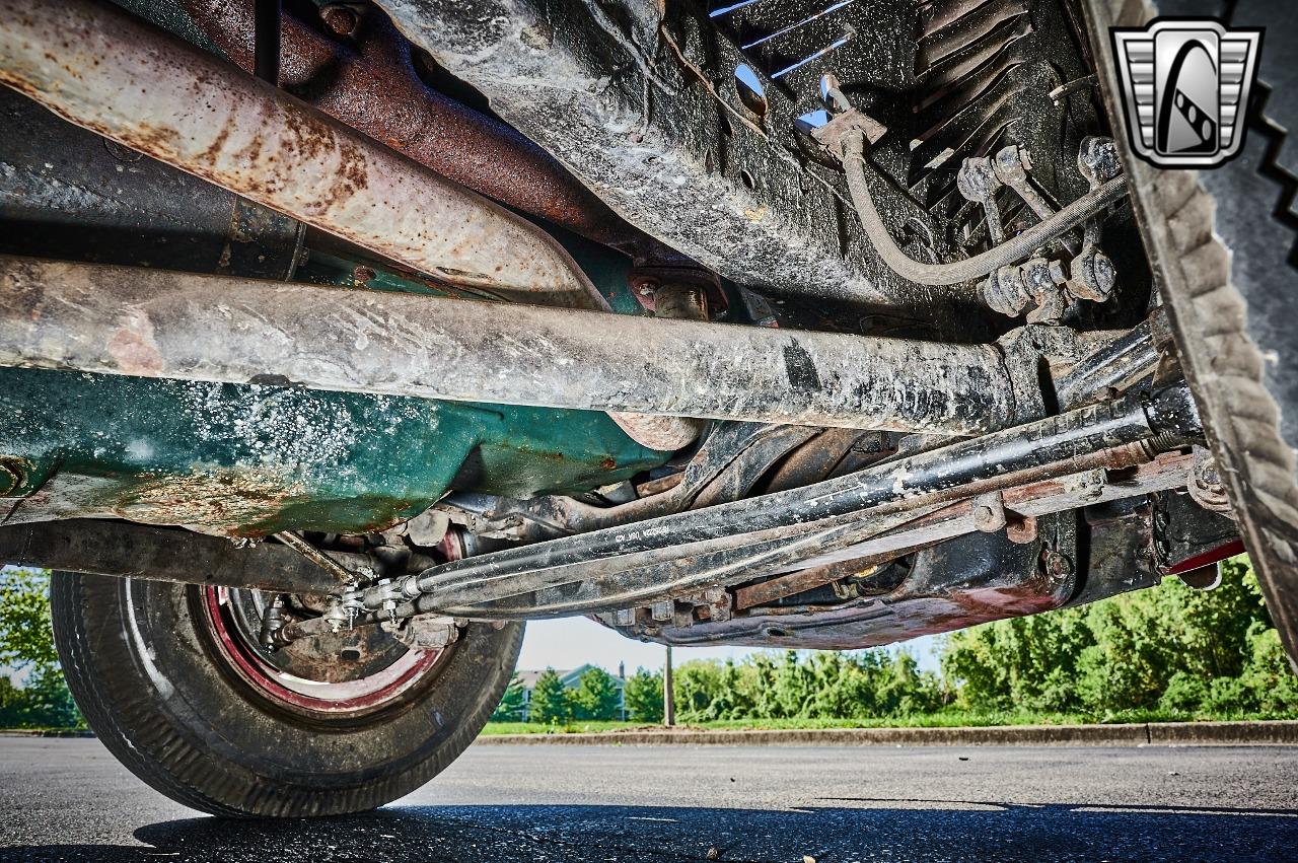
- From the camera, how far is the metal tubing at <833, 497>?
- 891 millimetres.
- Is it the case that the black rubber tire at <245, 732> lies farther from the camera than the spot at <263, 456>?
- Yes.
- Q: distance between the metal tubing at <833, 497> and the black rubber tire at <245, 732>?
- 914 millimetres.
